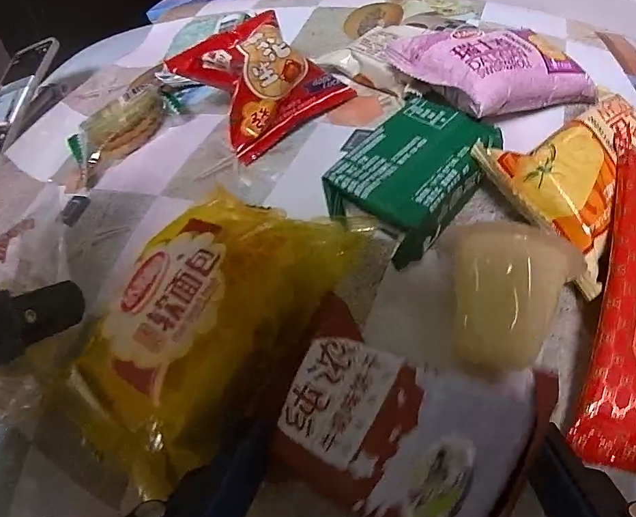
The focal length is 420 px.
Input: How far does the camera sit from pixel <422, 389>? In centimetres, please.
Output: about 9.0 centimetres
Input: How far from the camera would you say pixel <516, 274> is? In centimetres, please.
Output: about 10.9 centimetres
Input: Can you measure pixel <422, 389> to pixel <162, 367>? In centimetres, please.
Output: about 6.3 centimetres
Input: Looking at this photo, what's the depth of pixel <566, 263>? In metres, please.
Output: about 0.107 metres
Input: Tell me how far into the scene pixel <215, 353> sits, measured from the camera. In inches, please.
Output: about 3.9 inches
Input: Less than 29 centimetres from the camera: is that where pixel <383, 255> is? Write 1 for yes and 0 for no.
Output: 1
